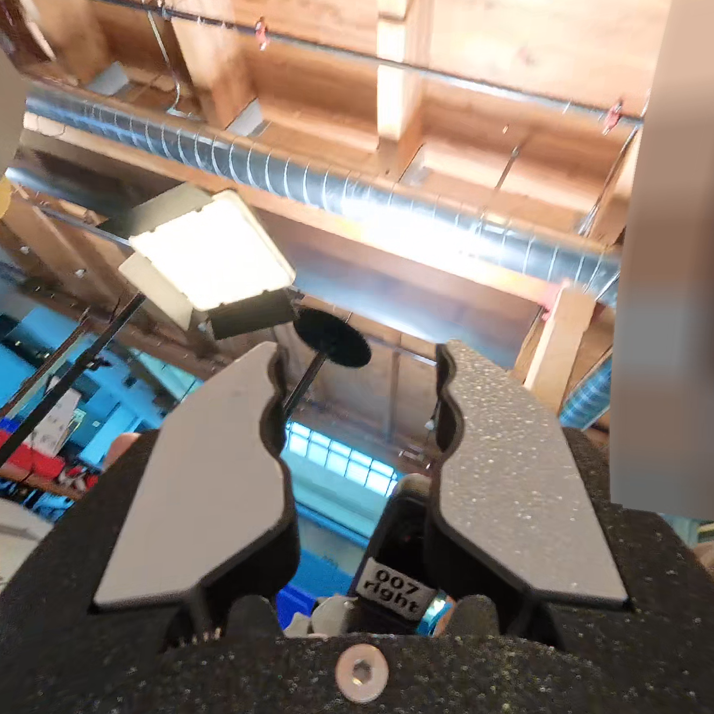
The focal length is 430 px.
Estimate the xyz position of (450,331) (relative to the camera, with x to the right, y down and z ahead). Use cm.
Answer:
(59.1, -14.2, 270.5)

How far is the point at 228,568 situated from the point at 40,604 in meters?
0.03

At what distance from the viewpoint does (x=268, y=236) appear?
0.81 meters

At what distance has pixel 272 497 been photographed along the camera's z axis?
75 millimetres

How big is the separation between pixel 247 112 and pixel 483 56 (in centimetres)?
162.2

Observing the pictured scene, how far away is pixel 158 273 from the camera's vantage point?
3.003ft

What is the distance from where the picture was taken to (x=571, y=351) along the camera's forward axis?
2.19 meters

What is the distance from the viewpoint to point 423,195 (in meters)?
2.23

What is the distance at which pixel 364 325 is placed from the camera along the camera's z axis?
14.452ft

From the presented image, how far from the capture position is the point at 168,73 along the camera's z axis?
3341 millimetres

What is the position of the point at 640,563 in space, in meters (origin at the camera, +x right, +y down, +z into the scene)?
(0.043, 0.031, 0.063)

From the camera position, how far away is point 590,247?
6.521 feet

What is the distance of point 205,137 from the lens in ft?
8.49

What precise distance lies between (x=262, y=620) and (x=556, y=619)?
0.04m

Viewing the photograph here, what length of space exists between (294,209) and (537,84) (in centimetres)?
156.3

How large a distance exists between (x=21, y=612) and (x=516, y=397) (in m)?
0.10

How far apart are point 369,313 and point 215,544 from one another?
2804mm

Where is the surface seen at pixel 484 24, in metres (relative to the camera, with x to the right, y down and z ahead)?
(0.608, -1.564, 2.135)
